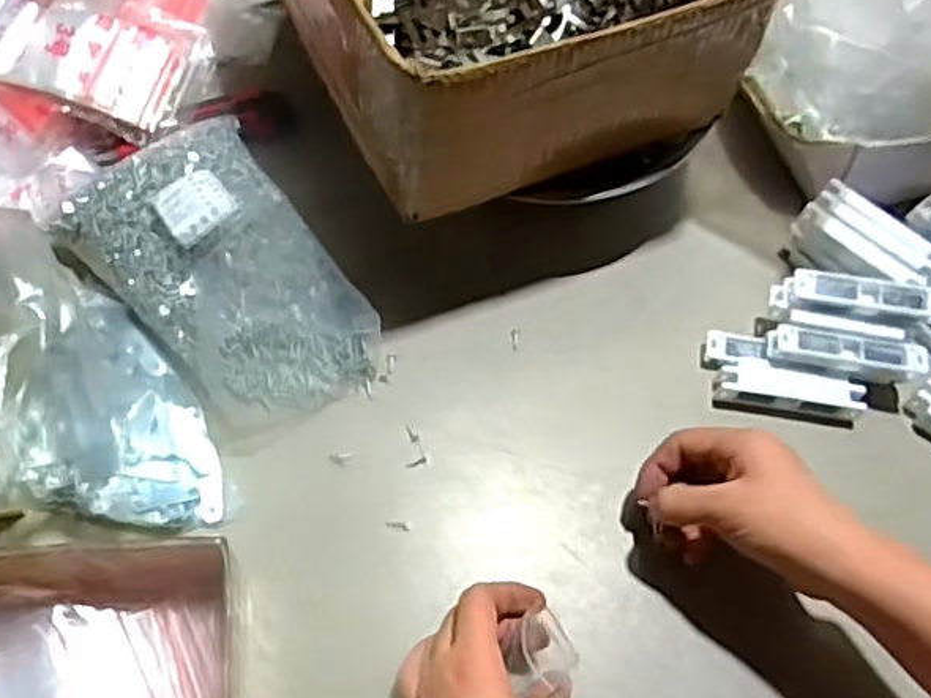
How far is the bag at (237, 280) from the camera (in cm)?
59.3
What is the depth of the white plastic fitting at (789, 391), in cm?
58.5
